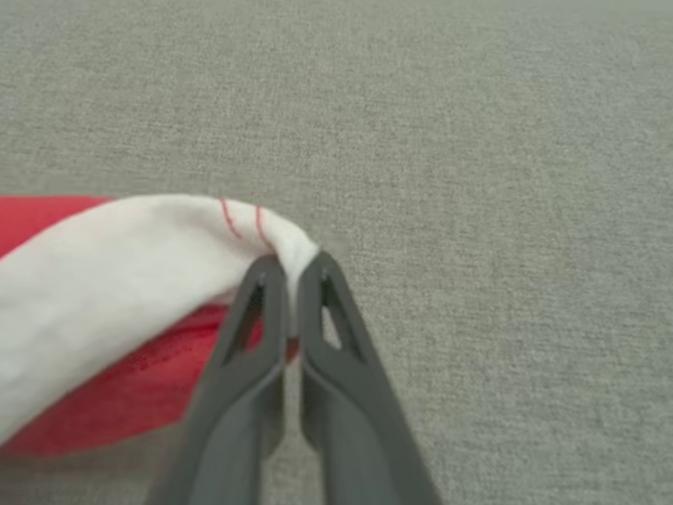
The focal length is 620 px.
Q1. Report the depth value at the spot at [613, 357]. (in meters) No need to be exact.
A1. The estimated depth of the spot at [613, 357] from the camera is 0.17 m.

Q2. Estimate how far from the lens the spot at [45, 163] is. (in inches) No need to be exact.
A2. Along the camera's viewing axis, the spot at [45, 163] is 7 in out.

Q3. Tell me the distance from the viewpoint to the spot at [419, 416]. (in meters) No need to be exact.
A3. The spot at [419, 416] is at a depth of 0.15 m.

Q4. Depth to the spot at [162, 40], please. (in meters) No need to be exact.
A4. The depth of the spot at [162, 40] is 0.26 m.

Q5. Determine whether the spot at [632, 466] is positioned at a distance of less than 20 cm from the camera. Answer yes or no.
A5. yes

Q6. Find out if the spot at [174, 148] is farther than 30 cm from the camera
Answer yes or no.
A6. no

